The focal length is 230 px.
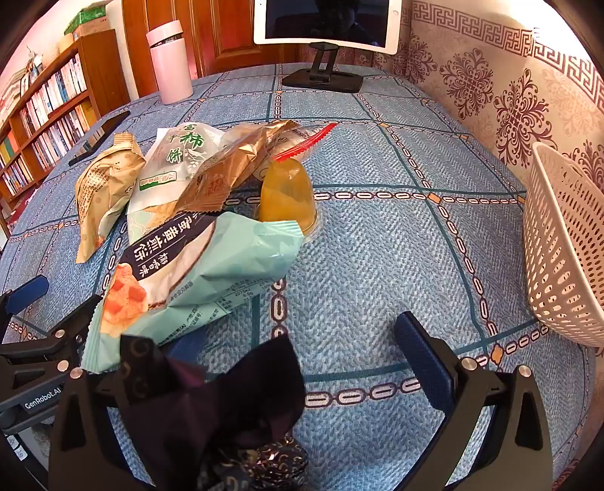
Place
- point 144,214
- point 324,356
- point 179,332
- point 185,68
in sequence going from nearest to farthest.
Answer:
point 179,332, point 324,356, point 144,214, point 185,68

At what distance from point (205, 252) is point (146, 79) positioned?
1.162m

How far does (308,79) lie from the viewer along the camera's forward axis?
0.330m

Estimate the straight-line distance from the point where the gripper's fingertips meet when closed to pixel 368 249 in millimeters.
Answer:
54

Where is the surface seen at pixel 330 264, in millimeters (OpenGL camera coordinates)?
(17, -8, -130)

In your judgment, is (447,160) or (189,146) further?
(447,160)

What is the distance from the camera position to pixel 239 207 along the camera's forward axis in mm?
156

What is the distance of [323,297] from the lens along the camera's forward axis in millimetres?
119

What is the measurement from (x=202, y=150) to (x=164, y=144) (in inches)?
1.61

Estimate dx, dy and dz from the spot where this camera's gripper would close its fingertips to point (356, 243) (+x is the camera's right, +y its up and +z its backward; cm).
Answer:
(3.3, 4.0, -0.9)

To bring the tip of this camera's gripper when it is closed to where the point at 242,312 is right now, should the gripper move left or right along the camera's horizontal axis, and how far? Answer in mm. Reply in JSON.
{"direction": "left", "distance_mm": 31}

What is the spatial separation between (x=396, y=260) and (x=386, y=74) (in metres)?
0.485

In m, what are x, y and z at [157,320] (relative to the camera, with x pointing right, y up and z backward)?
(-0.054, -0.027, -0.073)

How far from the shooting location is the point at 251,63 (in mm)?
707

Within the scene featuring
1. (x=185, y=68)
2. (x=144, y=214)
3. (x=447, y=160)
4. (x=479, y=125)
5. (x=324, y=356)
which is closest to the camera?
(x=324, y=356)

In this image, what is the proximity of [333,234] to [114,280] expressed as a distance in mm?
124

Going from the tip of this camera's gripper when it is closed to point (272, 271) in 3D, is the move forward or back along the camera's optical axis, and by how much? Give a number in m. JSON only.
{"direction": "back", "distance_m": 0.043}

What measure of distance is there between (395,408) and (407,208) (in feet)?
0.429

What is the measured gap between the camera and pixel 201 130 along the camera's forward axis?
0.171 m

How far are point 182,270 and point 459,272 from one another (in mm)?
154

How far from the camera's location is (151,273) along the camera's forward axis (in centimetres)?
8.5

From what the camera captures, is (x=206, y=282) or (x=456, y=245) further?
(x=456, y=245)

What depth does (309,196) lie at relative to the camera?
13.0 centimetres

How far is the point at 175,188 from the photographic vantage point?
0.146 m

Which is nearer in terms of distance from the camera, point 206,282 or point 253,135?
point 206,282

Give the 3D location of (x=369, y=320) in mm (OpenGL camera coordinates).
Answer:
(35, -36, -111)

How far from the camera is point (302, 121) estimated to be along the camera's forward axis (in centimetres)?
23.3
